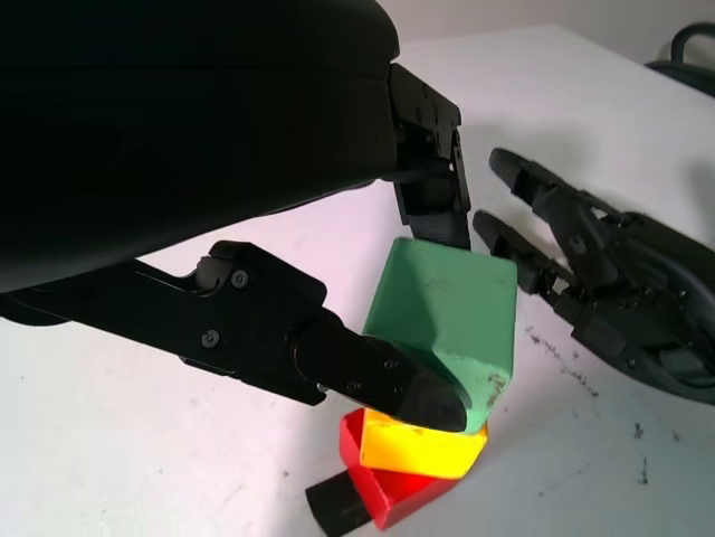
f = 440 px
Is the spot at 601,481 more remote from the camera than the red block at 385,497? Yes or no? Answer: yes
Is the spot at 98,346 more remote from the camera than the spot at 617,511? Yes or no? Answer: yes
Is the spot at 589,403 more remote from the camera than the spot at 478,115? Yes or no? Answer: no
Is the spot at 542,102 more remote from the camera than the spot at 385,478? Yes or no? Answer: yes
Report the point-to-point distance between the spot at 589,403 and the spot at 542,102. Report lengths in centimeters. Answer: 38.8
